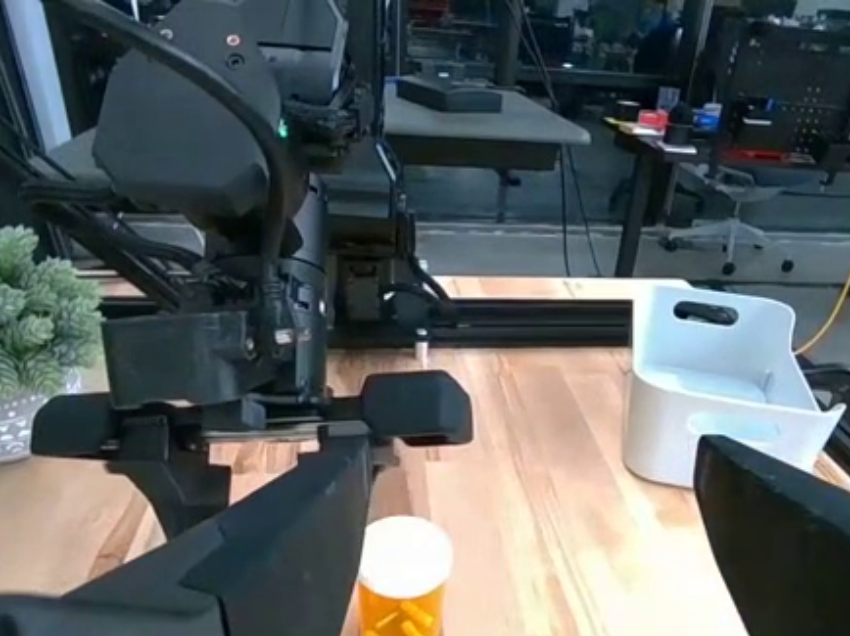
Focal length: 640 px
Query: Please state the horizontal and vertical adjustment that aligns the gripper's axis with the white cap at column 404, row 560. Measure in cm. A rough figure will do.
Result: 5 centimetres to the left, 14 centimetres down.
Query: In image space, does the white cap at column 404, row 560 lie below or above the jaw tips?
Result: Below.
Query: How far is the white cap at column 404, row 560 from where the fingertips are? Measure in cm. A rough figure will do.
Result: 20 centimetres.
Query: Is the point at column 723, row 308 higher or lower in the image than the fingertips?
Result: Higher.
